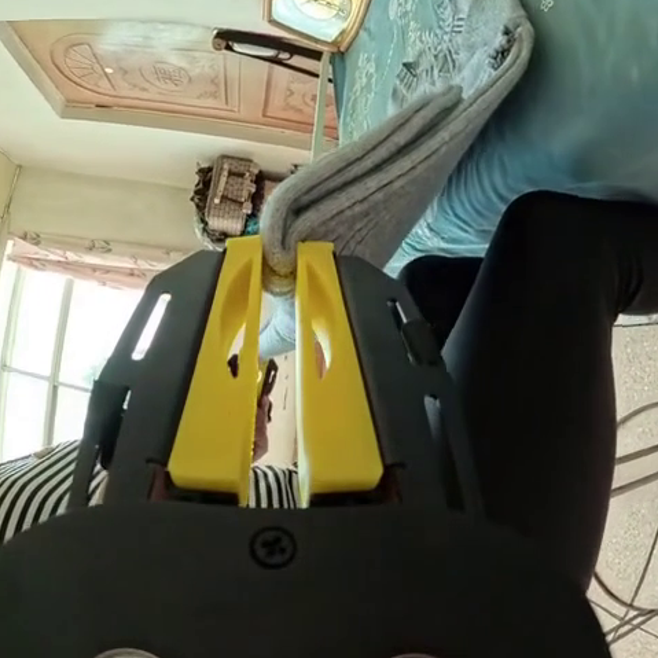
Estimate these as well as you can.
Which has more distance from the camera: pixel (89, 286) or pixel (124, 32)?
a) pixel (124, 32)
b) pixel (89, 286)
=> b)
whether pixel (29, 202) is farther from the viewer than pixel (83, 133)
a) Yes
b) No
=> a)
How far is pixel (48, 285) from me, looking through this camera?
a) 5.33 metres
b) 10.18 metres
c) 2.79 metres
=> c)
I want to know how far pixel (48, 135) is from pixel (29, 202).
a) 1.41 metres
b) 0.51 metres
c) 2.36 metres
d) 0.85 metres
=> d)
